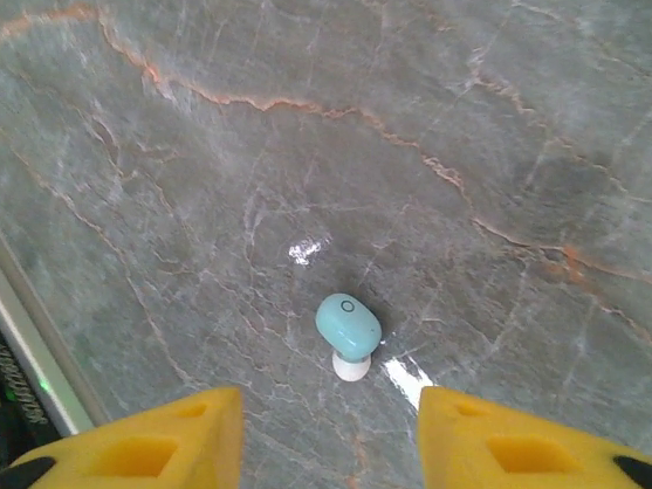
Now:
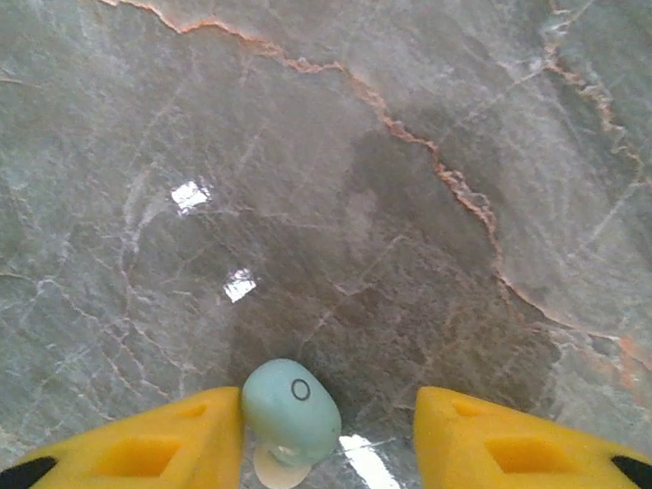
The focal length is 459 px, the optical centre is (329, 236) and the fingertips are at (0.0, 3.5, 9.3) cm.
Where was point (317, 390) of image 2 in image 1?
[360, 308]
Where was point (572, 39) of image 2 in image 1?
[487, 63]
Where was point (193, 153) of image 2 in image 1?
[279, 178]
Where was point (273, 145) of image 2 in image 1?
[323, 164]
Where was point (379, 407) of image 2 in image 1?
[413, 322]
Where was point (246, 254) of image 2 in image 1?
[316, 233]
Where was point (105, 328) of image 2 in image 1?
[240, 296]
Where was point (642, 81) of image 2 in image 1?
[536, 78]
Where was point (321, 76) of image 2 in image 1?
[344, 118]
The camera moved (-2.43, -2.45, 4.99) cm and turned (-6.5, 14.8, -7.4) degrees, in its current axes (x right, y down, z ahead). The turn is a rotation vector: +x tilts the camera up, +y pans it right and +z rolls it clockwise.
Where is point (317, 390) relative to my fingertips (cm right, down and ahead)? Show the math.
Same point in image 1: (360, 308)
Lens distortion: small
Corrected for the turn = (360, 308) rotated by (6.5, -14.8, 7.4) degrees = (235, 252)
Parallax in y = 252 − 390 = -138 px
Pixels from centre = 252 − 236 = 16 px
Depth = (focal length × move down − pixels from centre × move ahead) / parallax = (459 × (-2.45) − 16 × 4.99) / (-138) = (-1124.55 − 79.84) / (-138) = -1204.39 / (-138) = 8.7 cm
Right of the camera = (x − centre x) × depth / focal length = (317 − 329) × 8.7 / 459 = -0.2 cm
Down from the camera = (y − centre y) × depth / focal length = (390 − 236) × 8.7 / 459 = 2.9 cm
Offset = (right, down, depth) − fingertips = (-0.2, 2.9, 8.7) − (0.0, 3.5, 9.3) = (-0.2, -0.6, -0.6) cm
Between the fingers? yes
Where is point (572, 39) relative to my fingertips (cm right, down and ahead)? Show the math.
Same point in image 1: (487, 63)
Lens distortion: small
Corrected for the turn = (487, 63) rotated by (6.5, -14.8, 7.4) degrees = (391, 28)
Parallax in x = 391 − 572 = -181 px
Pixels from centre = 391 − 329 = 62 px
Depth = (focal length × move right − pixels from centre × move ahead) / parallax = (459 × (-2.43) − 62 × 4.99) / (-181) = (-1115.37 − 309.38) / (-181) = -1424.75 / (-181) = 7.9 cm
Right of the camera = (x − centre x) × depth / focal length = (572 − 329) × 7.9 / 459 = 4.2 cm
Down from the camera = (y − centre y) × depth / focal length = (39 − 236) × 7.9 / 459 = -3.4 cm
Offset = (right, down, depth) − fingertips = (4.2, -3.4, 7.9) − (0.0, 3.5, 9.3) = (4.2, -6.9, -1.4) cm
Between the fingers? no
